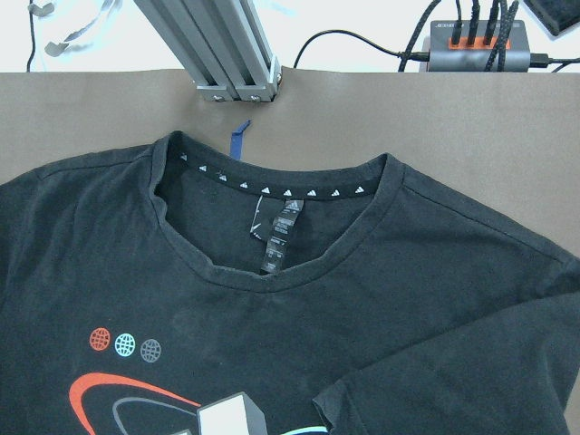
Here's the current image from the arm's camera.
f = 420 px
1. From the camera's point of view, how much farther is the spot at pixel x=53, y=152 than the spot at pixel x=458, y=138 (m)? Just the number.
0.065
2. The spot at pixel x=205, y=221 — depth (m)? Just the number.
0.346
3. What distance is the spot at pixel x=307, y=278 from the camera at (m)? Just the number.
0.318
